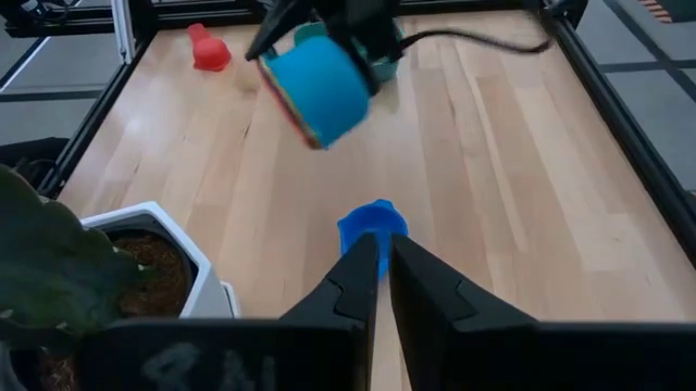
the point at (x=498, y=72) range from camera:
0.526 m.
the point at (x=404, y=308) range from camera:
0.086 m.
the point at (x=482, y=216) range from camera:
0.384 m.
